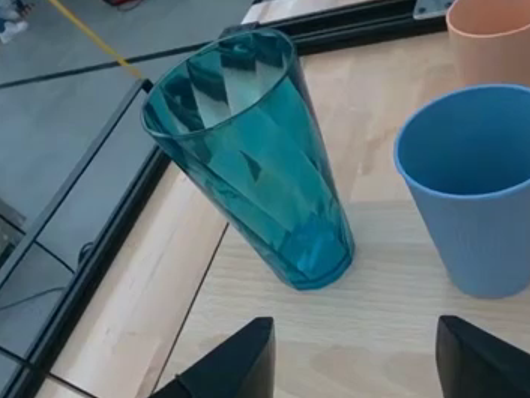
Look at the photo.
- Relative to the teal tumbler, is the orange cup on the left or the right in the image?
a) left
b) right
- b
- Is the width of the teal tumbler under 17 centimetres?
a) Yes
b) No
- a
- Relative to the photo, should the orange cup be pushed down or up so it arrives at the teal tumbler?
a) down
b) up
- a
